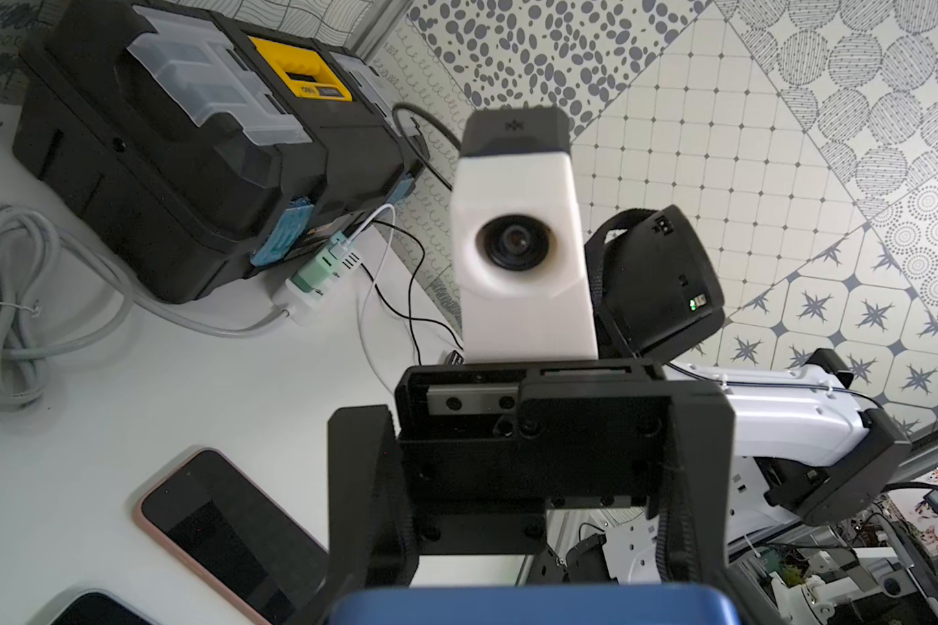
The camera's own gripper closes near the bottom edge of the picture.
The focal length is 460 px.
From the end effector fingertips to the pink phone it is 38.4 cm.
